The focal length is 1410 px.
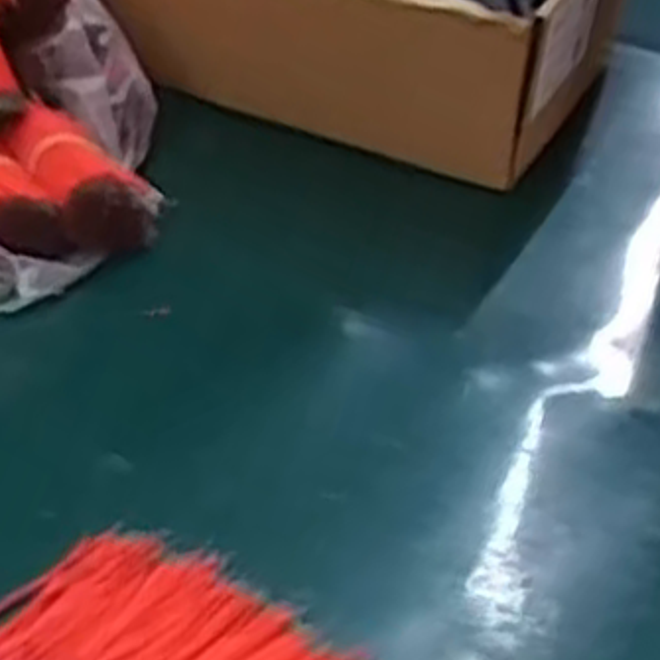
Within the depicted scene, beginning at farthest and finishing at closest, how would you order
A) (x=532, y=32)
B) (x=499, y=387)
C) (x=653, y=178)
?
(x=653, y=178) > (x=532, y=32) > (x=499, y=387)

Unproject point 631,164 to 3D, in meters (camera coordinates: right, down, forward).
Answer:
(0.140, -0.076, 0.660)

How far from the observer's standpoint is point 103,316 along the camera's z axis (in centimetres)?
53.4

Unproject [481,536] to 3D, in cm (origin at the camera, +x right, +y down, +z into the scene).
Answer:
(4.8, 6.6, 44.3)

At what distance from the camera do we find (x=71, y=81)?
1.941 ft

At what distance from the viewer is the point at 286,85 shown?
0.636 meters

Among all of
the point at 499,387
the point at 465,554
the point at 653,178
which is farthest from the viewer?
the point at 653,178

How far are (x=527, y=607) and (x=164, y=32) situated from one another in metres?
0.343

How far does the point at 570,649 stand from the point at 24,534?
0.563ft

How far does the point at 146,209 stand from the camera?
0.564 m

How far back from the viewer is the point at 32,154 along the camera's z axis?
0.579 meters

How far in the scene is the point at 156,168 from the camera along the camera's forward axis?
62.5 cm

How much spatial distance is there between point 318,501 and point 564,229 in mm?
212

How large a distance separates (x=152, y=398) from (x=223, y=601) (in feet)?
0.354

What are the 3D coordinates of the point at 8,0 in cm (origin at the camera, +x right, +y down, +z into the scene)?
(-12.8, -13.1, 57.0)

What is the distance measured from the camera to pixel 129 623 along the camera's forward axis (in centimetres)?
39.5

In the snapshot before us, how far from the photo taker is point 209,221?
1.939 ft

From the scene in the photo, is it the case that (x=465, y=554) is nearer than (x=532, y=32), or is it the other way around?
(x=465, y=554)

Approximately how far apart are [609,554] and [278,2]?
0.291m

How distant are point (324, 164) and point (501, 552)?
25.3 cm

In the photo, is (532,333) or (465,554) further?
(532,333)

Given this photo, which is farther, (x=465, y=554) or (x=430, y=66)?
(x=430, y=66)

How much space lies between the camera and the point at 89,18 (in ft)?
1.961
